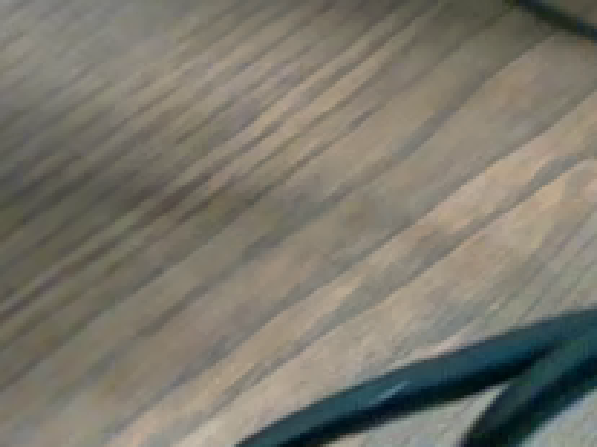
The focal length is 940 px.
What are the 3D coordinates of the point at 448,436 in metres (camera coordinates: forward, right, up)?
(0.264, 0.043, -0.061)

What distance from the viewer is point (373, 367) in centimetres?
26.9

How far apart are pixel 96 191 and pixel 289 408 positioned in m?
0.081

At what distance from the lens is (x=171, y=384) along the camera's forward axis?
26.3cm

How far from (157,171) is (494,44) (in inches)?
4.56

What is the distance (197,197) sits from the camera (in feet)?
0.917

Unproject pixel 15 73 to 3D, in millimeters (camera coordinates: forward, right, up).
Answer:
(285, -77, 43)

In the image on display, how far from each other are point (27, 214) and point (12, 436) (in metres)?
0.059

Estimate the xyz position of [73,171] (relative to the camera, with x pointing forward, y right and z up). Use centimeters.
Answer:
(27.8, -6.0, 1.5)

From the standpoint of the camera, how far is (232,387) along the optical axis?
26.4 cm

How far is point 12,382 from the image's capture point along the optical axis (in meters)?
0.259

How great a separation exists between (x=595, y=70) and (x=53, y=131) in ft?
0.563

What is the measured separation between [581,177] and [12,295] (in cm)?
17.0

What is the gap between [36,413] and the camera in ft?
0.844

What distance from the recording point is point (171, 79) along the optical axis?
290mm

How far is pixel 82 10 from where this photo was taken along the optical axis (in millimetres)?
294

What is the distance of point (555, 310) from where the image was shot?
27.9 cm

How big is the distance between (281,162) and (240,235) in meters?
0.025
